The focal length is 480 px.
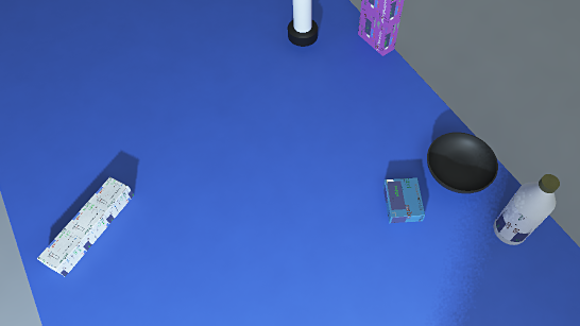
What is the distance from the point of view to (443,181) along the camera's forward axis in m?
0.979

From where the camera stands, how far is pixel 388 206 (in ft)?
3.082

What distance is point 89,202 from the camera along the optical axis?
952 millimetres

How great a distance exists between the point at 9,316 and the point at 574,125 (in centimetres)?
234.0

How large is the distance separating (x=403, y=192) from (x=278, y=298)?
1.038 ft

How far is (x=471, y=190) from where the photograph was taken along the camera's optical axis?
0.955 m

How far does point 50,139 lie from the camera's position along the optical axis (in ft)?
3.546

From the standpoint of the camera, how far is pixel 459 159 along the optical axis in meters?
1.009

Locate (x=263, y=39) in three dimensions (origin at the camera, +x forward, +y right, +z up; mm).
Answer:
(1223, -63, 309)

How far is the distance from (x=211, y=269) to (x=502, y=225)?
1.818 ft

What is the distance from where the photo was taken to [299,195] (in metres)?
0.983

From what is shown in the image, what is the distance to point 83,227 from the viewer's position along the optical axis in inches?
36.39

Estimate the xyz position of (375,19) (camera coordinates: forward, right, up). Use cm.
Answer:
(112.6, 20.3, 33.8)

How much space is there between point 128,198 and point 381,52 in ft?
2.203

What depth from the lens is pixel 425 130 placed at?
105.8cm

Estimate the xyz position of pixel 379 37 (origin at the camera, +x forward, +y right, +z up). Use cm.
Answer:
(115.0, 21.8, 30.2)

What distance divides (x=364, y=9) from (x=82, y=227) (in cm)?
77.2
